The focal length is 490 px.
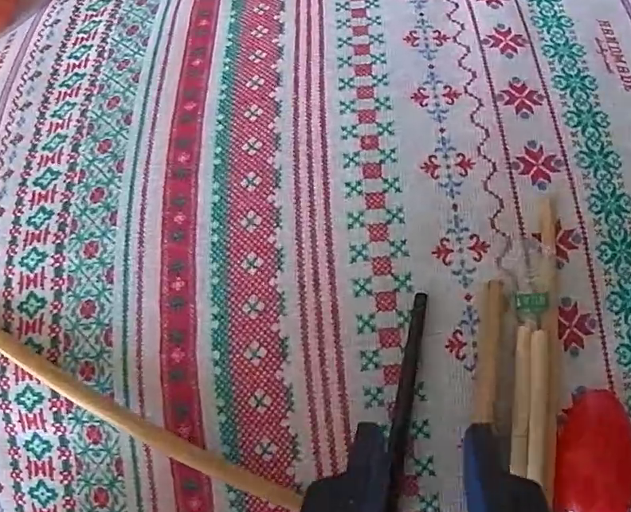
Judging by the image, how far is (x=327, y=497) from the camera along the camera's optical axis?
0.086m

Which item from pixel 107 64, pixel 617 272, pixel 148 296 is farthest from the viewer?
pixel 107 64

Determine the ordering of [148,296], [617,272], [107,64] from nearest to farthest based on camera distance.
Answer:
[617,272] → [148,296] → [107,64]

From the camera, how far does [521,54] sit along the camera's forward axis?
6.65 inches

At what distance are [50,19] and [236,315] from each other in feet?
0.719

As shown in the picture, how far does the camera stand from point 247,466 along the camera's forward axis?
14.0cm

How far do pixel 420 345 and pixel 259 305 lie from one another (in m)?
0.052

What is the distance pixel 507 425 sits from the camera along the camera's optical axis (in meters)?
0.127

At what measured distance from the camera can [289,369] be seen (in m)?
0.146

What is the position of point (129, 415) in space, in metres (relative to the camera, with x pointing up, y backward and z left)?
(-0.048, -0.145, 0.062)

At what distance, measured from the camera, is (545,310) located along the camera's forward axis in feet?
0.434

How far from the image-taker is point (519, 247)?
145 millimetres

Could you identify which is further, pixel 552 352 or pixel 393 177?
pixel 393 177

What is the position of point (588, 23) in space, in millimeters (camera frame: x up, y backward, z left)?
(106, -171, -110)

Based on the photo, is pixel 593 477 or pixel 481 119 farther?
pixel 481 119

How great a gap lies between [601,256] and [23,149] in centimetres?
24.6

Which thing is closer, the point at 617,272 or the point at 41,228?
the point at 617,272

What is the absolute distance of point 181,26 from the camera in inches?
7.98

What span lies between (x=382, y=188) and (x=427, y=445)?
0.083 meters

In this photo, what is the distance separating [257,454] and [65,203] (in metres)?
0.125

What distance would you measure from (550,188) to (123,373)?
0.157m

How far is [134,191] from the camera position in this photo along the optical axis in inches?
6.96

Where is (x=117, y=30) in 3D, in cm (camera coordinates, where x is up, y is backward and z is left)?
(11.2, -21.1, 10.2)
